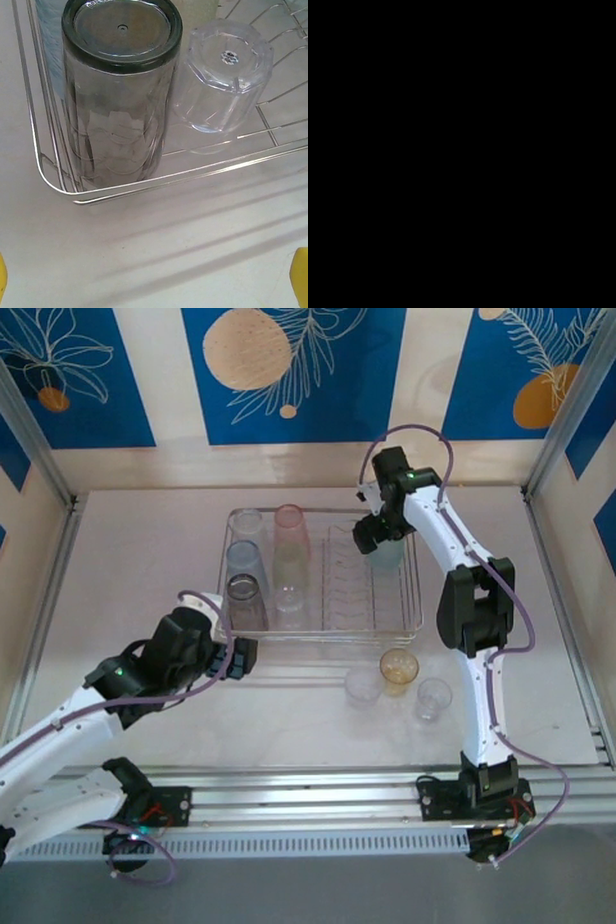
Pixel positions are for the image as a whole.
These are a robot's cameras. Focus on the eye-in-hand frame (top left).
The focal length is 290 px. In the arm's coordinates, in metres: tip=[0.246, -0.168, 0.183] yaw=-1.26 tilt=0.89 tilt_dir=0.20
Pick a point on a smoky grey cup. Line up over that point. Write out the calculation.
Smoky grey cup: at (117, 107)
Where the gripper would land: (122, 279)
Offset right in the image ≈ -0.011 m
Offset up in the image ≈ 0.080 m
Image right, in the arm's axes = (cos(yaw), sin(yaw)) = (cos(-1.26), sin(-1.26)) = (0.306, -0.952)
Image up, in the arm's axes = (-sin(yaw), cos(yaw)) = (0.952, 0.306)
Move = offset right × image right + offset up × image up = -0.011 × (0.306, -0.952) + 0.080 × (0.952, 0.306) = (0.073, 0.035) m
Target = tip + move = (0.246, -0.168) + (0.073, 0.035) = (0.319, -0.133) m
Distance to move = √(0.073² + 0.035²) = 0.081 m
Already lined up (within 0.02 m)? 0.081 ≥ 0.02, so no
